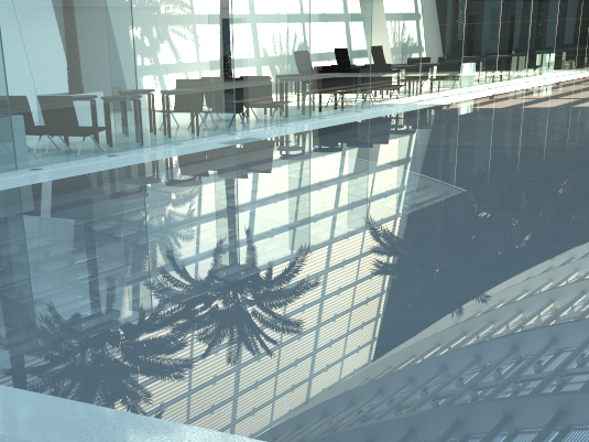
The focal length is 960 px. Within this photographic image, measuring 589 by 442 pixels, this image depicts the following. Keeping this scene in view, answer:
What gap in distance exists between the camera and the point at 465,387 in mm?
4845

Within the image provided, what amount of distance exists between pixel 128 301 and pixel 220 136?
38.0 ft

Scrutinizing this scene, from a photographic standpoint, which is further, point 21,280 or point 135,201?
point 135,201

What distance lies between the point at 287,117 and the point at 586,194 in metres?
10.3

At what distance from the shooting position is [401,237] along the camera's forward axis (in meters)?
8.72

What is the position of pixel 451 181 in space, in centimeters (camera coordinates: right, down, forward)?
(185, -42, 1202)

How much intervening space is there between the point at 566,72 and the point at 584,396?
112 feet

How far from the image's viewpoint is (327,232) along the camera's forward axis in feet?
29.7

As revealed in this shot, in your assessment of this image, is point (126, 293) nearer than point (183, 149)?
Yes

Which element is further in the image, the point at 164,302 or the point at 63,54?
the point at 63,54

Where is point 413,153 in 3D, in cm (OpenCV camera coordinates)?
(172, -92, 1492)

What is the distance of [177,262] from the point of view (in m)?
7.89

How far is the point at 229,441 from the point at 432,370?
140cm

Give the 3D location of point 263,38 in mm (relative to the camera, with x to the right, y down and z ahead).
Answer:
(-609, -3281, 19435)

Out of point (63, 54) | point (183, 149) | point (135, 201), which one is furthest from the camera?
point (183, 149)

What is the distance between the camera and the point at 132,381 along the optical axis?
4.99 metres

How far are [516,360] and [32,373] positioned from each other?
2632mm

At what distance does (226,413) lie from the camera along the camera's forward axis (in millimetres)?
4511

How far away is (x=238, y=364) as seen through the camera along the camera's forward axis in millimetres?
5264

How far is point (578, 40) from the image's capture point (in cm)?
3806

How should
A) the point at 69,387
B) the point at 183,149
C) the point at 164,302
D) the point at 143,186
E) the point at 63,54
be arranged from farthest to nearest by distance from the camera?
the point at 183,149
the point at 63,54
the point at 143,186
the point at 164,302
the point at 69,387

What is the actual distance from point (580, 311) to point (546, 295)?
1.37ft

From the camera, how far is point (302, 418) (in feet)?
14.6
